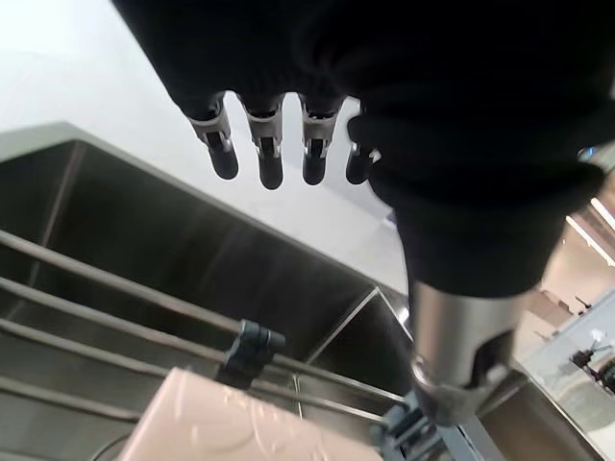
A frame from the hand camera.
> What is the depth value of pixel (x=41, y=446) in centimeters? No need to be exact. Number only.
21
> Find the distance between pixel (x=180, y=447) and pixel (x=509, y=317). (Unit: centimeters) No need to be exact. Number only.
12
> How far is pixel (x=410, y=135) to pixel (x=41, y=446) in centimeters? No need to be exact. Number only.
30
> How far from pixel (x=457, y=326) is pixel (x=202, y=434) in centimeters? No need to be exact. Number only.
10
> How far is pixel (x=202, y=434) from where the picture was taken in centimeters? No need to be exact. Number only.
12
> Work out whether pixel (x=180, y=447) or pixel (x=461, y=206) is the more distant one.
pixel (x=180, y=447)
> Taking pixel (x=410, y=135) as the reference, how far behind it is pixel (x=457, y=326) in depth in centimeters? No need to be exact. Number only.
3
